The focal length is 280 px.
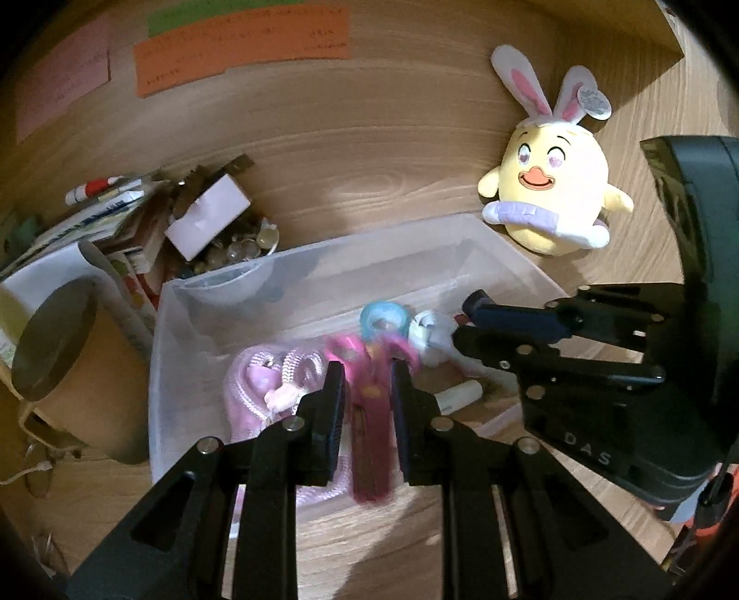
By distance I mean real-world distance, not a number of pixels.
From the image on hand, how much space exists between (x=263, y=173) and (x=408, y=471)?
0.283 m

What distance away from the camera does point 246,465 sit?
0.067 metres

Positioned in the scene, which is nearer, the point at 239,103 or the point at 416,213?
the point at 239,103

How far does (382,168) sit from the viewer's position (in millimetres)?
304

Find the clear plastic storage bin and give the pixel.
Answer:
(160, 323)

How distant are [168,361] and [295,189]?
0.218 m

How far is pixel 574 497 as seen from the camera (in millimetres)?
43

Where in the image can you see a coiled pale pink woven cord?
[259,383]

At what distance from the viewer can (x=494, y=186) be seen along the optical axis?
1.121 ft

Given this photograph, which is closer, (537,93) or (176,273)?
(176,273)

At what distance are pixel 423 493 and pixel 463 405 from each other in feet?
0.213

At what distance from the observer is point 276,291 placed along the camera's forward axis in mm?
204

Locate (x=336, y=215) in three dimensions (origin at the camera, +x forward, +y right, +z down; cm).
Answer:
(32.0, -3.8, -9.7)

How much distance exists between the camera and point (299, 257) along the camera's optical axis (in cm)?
19.4

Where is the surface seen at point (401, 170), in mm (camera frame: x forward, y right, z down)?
(313, 38, -153)

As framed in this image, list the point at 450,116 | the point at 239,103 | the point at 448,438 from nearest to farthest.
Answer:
the point at 448,438, the point at 239,103, the point at 450,116

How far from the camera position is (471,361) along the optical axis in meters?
0.194

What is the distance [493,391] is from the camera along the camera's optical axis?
7.37 inches

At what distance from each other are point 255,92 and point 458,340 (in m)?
0.269
